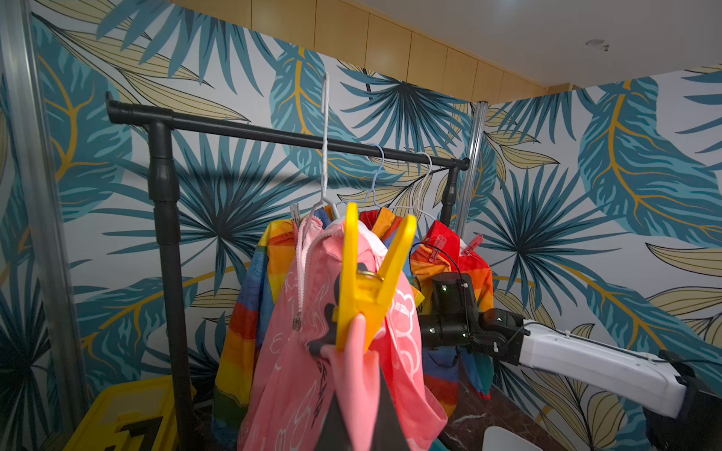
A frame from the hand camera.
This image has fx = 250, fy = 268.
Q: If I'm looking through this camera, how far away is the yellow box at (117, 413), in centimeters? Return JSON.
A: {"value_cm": 48.8}
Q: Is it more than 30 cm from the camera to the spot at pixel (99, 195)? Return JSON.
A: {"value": true}
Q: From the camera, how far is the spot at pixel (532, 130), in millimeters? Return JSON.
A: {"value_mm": 841}
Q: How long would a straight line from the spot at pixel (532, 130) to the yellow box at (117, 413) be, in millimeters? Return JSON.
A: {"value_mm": 1274}
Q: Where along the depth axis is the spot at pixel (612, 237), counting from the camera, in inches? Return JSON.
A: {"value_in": 26.3}
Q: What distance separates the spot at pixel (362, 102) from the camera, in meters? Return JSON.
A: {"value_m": 0.792}
